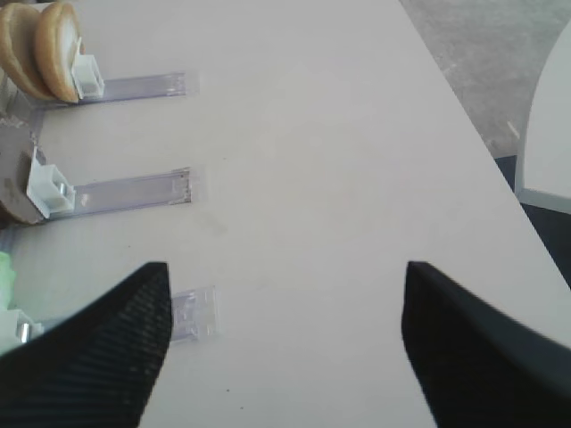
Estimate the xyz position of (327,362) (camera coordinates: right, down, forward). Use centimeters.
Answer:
(2.5, 10.3, 27.8)

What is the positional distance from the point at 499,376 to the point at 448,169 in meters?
0.328

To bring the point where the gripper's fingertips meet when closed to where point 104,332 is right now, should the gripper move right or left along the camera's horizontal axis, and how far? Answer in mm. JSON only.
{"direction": "left", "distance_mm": 34}

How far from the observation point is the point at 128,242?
12.71 inches

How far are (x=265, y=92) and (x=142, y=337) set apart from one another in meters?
0.364

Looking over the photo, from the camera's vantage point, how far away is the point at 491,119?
58.80 inches

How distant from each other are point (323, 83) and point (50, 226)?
0.922 ft

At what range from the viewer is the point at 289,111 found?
1.376 ft

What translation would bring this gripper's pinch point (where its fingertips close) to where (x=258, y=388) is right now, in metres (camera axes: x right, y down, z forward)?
(-0.018, 0.090, 0.145)

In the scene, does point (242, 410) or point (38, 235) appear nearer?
point (242, 410)

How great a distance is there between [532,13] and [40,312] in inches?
86.44

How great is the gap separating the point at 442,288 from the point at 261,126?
0.323m

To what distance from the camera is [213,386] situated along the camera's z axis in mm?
267

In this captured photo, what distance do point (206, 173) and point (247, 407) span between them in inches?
7.33

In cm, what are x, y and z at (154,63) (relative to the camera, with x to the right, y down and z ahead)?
(-13.9, -14.3, 45.7)

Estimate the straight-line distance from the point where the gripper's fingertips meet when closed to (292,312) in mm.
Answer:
181

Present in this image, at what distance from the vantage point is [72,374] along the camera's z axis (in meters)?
0.068

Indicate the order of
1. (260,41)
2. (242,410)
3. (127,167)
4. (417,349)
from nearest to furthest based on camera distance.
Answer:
1. (417,349)
2. (242,410)
3. (127,167)
4. (260,41)

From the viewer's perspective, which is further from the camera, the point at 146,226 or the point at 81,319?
the point at 146,226

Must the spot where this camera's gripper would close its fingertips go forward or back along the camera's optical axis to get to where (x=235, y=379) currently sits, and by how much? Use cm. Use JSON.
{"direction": "forward", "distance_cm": 14.8}

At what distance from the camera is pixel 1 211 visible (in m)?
0.277

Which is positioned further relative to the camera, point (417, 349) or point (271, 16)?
point (271, 16)

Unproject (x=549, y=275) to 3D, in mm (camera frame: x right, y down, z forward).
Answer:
(191, 55, 322)

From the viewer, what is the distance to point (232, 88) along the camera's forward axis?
17.19 inches

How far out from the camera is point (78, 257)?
0.313 m

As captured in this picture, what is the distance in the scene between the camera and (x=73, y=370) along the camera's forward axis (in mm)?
69

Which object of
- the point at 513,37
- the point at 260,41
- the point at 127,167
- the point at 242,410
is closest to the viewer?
the point at 242,410
